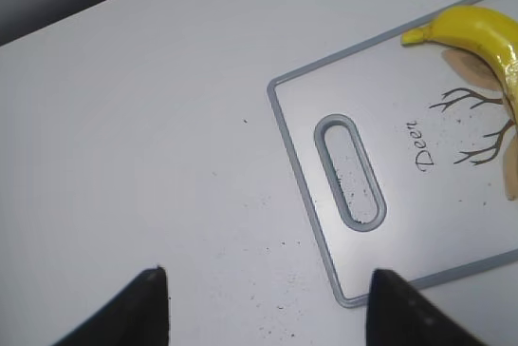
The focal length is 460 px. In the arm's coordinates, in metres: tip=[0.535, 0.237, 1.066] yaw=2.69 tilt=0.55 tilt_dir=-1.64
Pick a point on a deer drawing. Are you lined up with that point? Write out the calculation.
Deer drawing: pixel (471, 69)
Spot straight below the gripper: (338, 267)
Offset right in the picture ≈ 0.117 m
Offset up in the picture ≈ 0.173 m
Picture right, in the arm's axes = (cos(yaw), sin(yaw)) = (cos(2.69), sin(2.69)) = (-0.900, 0.436)
Picture up, in the arm's axes = (-sin(yaw), cos(yaw)) = (-0.436, -0.900)
Move = offset right × picture right + offset up × picture up = 0.117 × (-0.900, 0.436) + 0.173 × (-0.436, -0.900) = (-0.181, -0.105) m
New position = tip + move = (0.535, 0.237) + (-0.181, -0.105) = (0.354, 0.132) m
Distance to move = √((-0.181)² + (-0.105)²) = 0.209 m
Lined up (within 0.02 m)? 0.209 ≥ 0.02, so no
